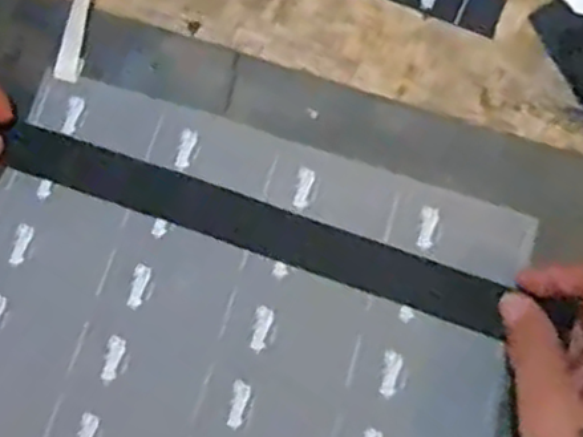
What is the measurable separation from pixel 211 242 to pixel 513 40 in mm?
189

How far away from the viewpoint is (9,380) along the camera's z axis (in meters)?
0.406

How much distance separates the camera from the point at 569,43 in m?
0.461

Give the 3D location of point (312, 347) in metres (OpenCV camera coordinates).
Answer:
(0.008, 0.059, 0.423)

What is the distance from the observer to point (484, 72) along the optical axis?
459 mm

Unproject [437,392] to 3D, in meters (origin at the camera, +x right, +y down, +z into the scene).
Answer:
(0.063, 0.077, 0.421)

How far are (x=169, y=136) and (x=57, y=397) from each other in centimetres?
13.8

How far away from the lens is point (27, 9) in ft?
1.443

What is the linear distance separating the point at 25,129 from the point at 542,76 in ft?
0.882

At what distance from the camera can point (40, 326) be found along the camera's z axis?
0.412 metres

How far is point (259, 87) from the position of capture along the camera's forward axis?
44.3 centimetres

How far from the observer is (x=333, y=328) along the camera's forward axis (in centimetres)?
42.6

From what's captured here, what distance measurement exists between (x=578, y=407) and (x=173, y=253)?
186 millimetres

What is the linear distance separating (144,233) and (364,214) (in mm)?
109

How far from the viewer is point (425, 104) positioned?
0.454 meters

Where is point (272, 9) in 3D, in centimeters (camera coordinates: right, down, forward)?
(-1.1, -11.2, 45.5)

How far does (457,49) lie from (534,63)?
3.9 cm

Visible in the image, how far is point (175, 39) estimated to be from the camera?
17.57 inches
